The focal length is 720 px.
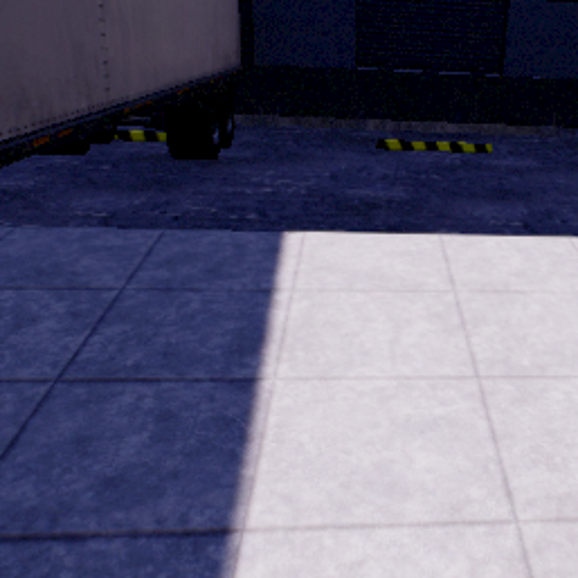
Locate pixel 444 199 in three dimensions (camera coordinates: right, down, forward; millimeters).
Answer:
(2218, -1268, 9874)

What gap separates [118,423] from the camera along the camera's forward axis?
13.8ft

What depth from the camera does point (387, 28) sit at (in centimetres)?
1406

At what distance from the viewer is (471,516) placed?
334 cm

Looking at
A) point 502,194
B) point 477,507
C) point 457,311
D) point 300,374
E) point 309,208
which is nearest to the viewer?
point 477,507

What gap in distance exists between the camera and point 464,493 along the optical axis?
11.4 ft

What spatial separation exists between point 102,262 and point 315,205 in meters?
3.88

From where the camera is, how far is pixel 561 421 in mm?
3930

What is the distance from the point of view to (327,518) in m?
3.42

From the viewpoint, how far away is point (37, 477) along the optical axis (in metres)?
3.86

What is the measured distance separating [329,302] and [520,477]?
7.38ft

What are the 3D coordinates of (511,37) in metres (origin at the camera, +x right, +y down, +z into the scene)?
(4.47, -5.06, 13.63)

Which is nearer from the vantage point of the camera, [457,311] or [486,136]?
[457,311]

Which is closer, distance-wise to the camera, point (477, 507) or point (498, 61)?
point (477, 507)

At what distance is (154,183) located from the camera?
35.2ft

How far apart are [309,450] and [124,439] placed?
0.96 metres

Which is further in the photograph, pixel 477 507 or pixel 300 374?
pixel 300 374

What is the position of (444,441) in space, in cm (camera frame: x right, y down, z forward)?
(86, 83, 385)

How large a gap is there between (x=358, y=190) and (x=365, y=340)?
5770 millimetres

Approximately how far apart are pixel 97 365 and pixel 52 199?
5.64 meters

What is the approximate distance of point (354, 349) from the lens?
189 inches

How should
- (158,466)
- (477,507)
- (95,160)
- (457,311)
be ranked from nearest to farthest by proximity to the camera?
(477,507) < (158,466) < (457,311) < (95,160)

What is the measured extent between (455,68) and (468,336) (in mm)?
10753
